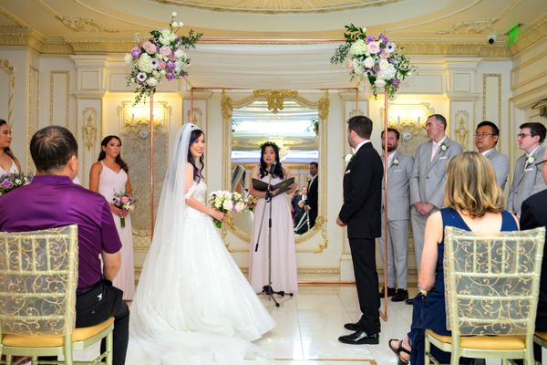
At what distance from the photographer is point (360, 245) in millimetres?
4223

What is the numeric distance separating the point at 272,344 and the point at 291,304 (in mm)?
1523

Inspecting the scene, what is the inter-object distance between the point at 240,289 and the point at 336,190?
3239 mm

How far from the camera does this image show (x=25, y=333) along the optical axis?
2352mm

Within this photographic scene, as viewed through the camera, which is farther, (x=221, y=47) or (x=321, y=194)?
(x=321, y=194)

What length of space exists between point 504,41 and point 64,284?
6.27 metres

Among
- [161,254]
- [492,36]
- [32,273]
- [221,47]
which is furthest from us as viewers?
[492,36]

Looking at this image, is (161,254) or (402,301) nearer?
(161,254)

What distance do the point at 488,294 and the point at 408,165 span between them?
401cm

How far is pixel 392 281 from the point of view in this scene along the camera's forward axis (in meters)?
6.24

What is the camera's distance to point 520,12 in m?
5.56

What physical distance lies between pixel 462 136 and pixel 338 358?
413 cm

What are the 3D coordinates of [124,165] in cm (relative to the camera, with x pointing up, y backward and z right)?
(20, -593, -174)

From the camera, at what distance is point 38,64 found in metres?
6.91

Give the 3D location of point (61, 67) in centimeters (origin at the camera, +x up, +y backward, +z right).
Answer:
(157, -695, -291)

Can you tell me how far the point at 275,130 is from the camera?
715 centimetres

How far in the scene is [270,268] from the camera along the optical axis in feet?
19.1

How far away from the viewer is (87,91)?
269 inches

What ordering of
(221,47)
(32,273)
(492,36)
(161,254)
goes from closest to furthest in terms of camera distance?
(32,273) → (161,254) → (221,47) → (492,36)

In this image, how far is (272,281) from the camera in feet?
20.3

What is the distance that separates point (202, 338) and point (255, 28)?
12.7 ft

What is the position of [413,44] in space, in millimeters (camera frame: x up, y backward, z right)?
(1825, -6699, 1849)

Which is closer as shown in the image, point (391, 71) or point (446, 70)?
point (391, 71)
